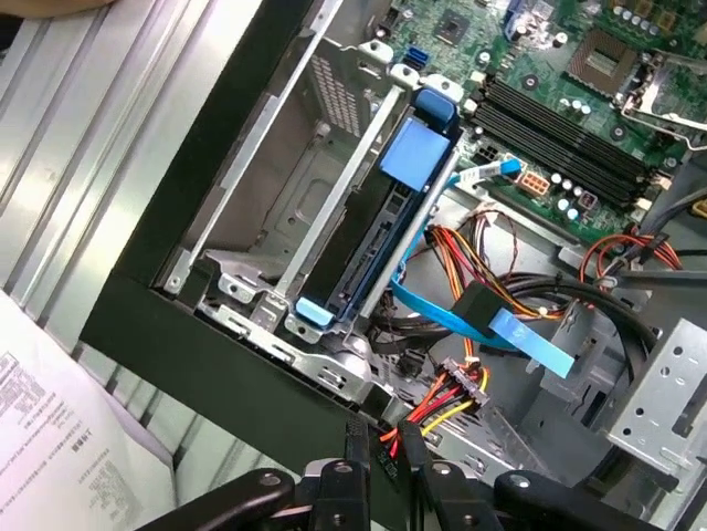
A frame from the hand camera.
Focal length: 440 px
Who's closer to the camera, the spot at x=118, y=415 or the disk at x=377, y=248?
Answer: the disk at x=377, y=248
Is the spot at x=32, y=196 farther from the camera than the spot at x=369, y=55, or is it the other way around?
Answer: the spot at x=32, y=196
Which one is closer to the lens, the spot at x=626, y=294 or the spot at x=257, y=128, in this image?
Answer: the spot at x=257, y=128
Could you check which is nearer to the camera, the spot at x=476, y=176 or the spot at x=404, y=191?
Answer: the spot at x=404, y=191
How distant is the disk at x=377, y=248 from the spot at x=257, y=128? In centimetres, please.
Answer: ~7 centimetres
